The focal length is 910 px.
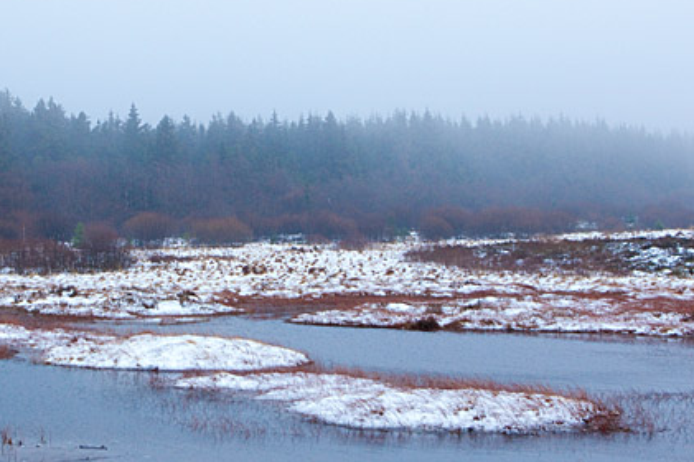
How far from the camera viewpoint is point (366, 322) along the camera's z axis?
43777mm

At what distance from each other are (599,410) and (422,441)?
531cm

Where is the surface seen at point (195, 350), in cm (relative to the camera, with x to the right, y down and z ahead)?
(-509, 400, 3051)

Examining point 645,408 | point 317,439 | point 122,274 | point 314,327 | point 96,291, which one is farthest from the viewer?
point 122,274

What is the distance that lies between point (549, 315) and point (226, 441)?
90.4 ft

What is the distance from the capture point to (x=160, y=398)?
80.7ft

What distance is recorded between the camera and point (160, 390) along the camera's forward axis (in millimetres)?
25807

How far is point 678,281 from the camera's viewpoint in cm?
6441

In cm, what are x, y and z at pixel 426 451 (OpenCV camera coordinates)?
(159, 458, 1997)

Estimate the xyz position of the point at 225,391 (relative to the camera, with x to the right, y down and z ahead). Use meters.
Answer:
(-3.46, 4.51, 25.84)

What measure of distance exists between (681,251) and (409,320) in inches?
1560

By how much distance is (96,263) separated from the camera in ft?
235

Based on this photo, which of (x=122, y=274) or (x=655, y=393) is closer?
(x=655, y=393)

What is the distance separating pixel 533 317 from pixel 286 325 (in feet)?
37.6

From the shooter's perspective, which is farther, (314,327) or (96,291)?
(96,291)

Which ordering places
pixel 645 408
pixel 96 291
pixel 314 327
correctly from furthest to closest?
pixel 96 291 > pixel 314 327 > pixel 645 408

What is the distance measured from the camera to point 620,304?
49.5 meters

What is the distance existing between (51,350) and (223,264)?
142 feet

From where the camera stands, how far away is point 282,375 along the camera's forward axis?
92.2 feet

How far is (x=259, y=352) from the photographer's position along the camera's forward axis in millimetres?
31675

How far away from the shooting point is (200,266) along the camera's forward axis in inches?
2888

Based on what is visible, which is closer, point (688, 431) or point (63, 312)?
point (688, 431)

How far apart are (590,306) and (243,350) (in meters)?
23.5
